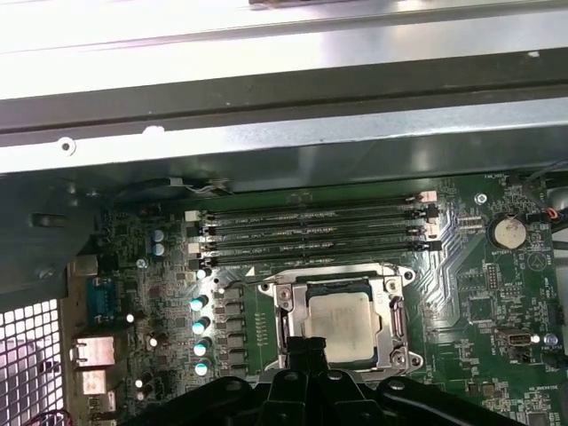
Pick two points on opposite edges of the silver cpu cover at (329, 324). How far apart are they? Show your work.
True size: about 8.2 cm
Opposite edges: (277, 329), (405, 319)
Size in pixels = sqrt((405 - 277)^2 + (329 - 319)^2) = 128 px
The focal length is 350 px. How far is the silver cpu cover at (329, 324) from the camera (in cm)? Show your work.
Depth = focal length * true size / size in pixels = 350 * 8.2 / 128 = 22.4 cm
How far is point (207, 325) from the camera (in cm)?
23.1
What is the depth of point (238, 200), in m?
0.235
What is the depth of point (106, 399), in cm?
21.8
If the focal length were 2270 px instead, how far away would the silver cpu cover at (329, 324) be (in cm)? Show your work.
Depth = focal length * true size / size in pixels = 2270 * 8.2 / 128 = 145.4 cm
